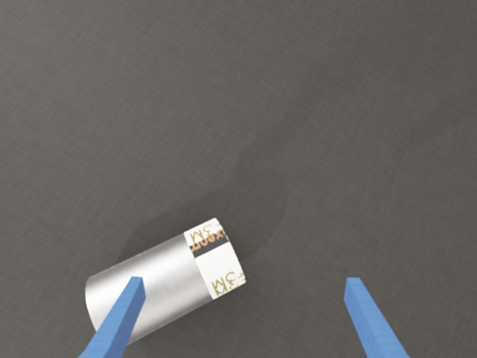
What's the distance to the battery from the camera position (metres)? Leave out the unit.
0.123

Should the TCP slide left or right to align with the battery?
left

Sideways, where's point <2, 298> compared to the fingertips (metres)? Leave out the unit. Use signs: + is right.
-0.112

